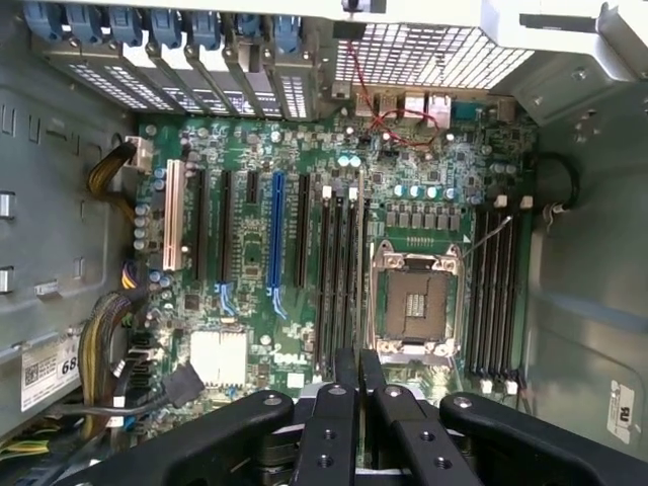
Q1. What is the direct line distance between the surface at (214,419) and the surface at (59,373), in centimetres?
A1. Somewhere around 21.4 centimetres.

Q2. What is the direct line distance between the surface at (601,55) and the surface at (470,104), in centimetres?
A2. Somewhere around 12.3 centimetres.

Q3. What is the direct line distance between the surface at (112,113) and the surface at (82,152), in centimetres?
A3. Somewhere around 4.9 centimetres.

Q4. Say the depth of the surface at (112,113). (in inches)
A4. Approximately 11.4 inches.

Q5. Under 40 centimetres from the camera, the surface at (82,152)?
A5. Yes.

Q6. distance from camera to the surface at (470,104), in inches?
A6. Maybe 12.0 inches.

